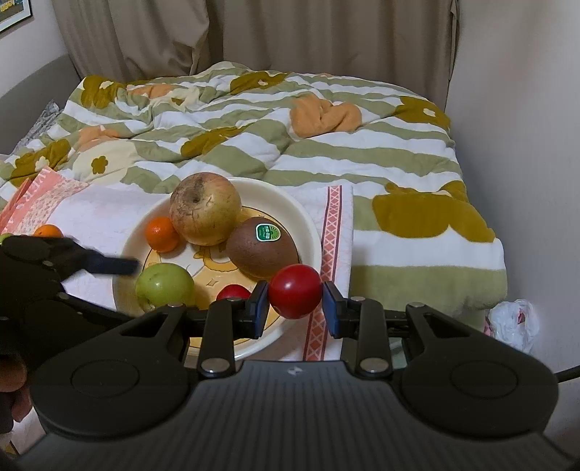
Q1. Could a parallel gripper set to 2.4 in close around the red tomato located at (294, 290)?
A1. yes

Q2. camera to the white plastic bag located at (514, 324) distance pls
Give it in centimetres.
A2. 42.1 cm

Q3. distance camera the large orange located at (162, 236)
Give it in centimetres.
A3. 25.3 cm

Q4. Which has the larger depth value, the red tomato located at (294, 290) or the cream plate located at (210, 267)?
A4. the cream plate

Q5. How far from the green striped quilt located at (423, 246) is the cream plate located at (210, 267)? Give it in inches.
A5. 12.2 in

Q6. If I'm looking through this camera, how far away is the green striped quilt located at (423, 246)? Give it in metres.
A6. 0.384 m

